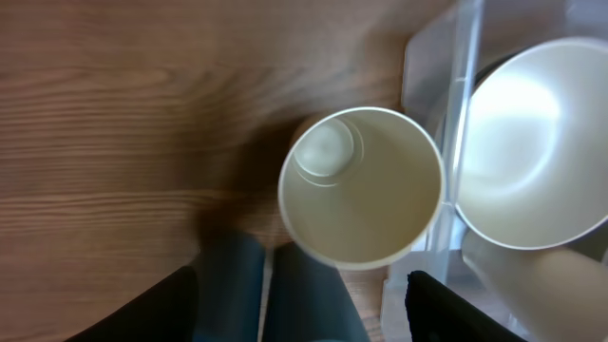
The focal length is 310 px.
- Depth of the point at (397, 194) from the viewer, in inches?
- about 8.6 in
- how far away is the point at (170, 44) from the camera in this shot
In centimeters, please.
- about 29.8 cm
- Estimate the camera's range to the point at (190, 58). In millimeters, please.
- about 302 mm
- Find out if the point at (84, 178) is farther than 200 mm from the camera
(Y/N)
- Y
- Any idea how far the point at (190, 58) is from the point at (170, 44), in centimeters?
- about 2.2 cm
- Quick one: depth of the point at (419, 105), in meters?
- about 0.322 m
